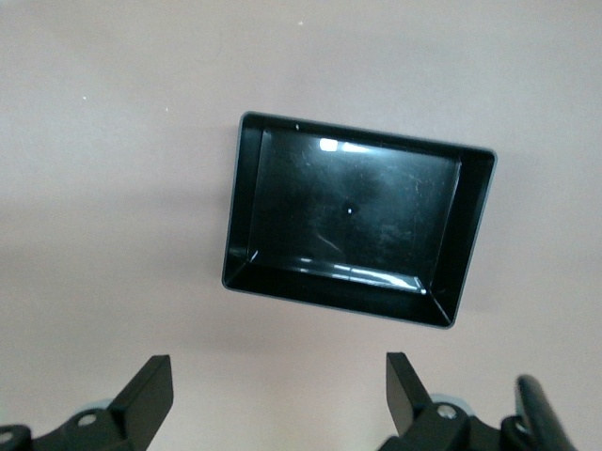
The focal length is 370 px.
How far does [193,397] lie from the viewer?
0.657 m

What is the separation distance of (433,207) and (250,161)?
0.280 m

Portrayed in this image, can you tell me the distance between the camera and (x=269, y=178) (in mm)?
566

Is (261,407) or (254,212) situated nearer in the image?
(254,212)

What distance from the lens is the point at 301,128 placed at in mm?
520

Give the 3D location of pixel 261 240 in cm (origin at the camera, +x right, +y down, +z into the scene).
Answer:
(-6.8, 2.1, 58.7)

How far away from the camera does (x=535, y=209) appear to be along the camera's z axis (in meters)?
0.533

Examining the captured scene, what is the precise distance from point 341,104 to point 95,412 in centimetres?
50.1

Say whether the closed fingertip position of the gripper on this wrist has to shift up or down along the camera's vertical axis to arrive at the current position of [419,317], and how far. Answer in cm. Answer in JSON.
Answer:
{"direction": "down", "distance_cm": 6.4}

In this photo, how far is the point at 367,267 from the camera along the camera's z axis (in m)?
0.577

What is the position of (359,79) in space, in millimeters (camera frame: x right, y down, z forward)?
(82, -214, 525)

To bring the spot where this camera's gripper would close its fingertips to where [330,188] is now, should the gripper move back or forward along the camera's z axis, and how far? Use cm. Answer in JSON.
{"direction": "forward", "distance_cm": 39.6}

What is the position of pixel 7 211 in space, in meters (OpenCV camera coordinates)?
(-0.511, -0.026, 0.623)

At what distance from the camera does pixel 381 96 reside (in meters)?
0.526

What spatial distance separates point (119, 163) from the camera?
1.924 feet

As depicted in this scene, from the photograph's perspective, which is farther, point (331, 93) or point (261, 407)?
point (261, 407)

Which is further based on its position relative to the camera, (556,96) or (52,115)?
(52,115)

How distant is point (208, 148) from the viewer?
1.864 feet

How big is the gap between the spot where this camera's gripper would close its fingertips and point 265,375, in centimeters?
51.2

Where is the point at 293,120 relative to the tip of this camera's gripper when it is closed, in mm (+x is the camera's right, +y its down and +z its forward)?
(-1, -195, 300)

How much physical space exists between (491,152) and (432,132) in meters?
0.118

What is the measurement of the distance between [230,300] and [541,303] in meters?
0.493

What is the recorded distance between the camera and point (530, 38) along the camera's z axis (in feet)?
1.609

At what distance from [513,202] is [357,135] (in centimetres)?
25.4

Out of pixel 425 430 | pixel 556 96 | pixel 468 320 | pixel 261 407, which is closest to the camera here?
pixel 425 430

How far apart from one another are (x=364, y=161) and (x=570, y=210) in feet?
1.016

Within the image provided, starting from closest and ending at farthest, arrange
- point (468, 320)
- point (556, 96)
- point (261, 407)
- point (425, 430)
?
point (425, 430) → point (556, 96) → point (468, 320) → point (261, 407)
